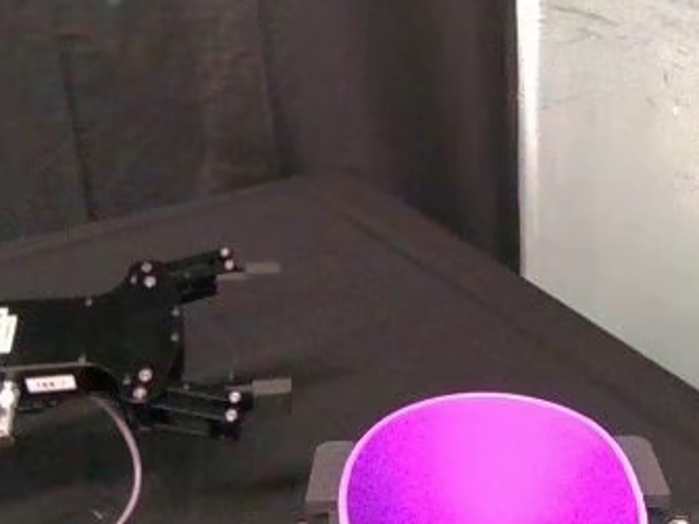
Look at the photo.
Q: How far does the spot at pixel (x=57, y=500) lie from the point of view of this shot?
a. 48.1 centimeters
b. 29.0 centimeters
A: a. 48.1 centimeters
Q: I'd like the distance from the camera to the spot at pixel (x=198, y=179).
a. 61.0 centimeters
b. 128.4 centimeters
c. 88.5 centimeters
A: c. 88.5 centimeters
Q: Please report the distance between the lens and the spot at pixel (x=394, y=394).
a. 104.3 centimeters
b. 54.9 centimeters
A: b. 54.9 centimeters
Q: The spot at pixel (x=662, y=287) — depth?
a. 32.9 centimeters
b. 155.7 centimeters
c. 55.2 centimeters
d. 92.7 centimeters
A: d. 92.7 centimeters
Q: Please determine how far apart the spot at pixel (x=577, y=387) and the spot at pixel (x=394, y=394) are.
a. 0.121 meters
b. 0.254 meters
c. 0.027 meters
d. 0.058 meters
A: a. 0.121 meters
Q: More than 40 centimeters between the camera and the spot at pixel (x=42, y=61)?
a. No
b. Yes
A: b. Yes
